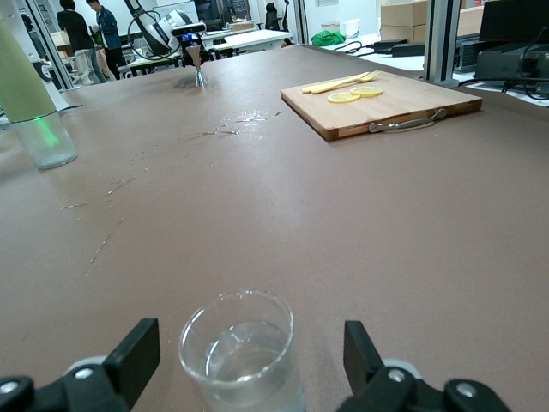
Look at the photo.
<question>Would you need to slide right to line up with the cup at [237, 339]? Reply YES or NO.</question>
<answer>NO</answer>
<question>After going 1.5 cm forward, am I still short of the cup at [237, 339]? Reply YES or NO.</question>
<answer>YES</answer>
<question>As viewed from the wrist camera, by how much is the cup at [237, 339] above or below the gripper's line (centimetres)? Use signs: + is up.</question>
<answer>-2.3</answer>
